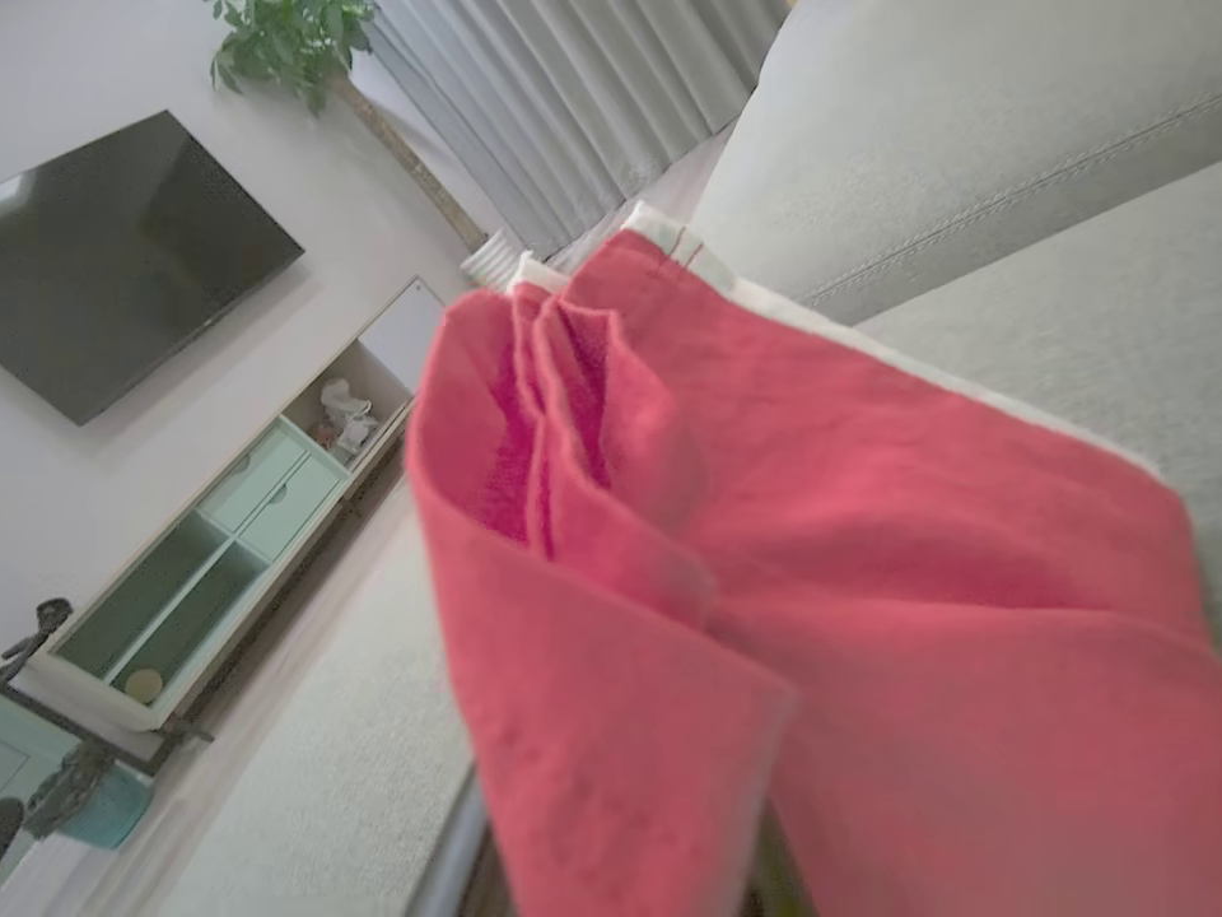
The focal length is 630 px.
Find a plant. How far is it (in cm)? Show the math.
Position in the image: (294, 40)
Edge pixels: (214, 57), (351, 57)
Size in pixels = 351 - 214 = 137 px
True size ≈ 59.8 cm
Distance = focal length × true size / size in pixels = 630 × 59.8 / 137 = 275.0 cm
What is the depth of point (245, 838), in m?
0.385
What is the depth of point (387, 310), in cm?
264.2
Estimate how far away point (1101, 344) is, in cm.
20.0
